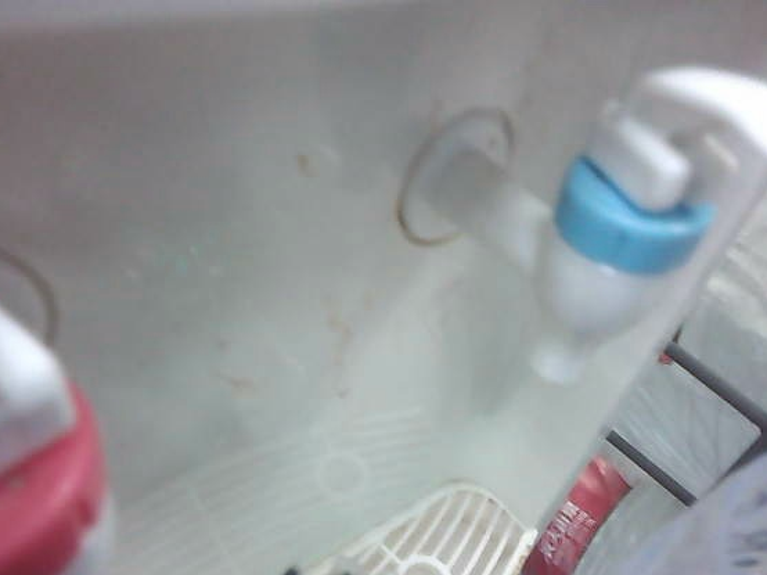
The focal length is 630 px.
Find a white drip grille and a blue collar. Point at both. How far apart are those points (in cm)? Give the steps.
White drip grille: at (434, 568), depth ~ 24.9 cm
Blue collar: at (634, 215), depth ~ 9.8 cm
Difference across the image ~ 11.3 cm
Depth difference = 24.9 - 9.8 = 15.1 cm
Distance = sqrt(difference across the image**2 + depth difference**2) = sqrt(11.3**2 + 15.1**2) = 18.9 cm
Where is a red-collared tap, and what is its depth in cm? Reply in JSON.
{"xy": [6, 513], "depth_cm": 5.5}
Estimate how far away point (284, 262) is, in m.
0.123
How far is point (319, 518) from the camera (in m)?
0.214
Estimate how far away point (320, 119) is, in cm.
10.7
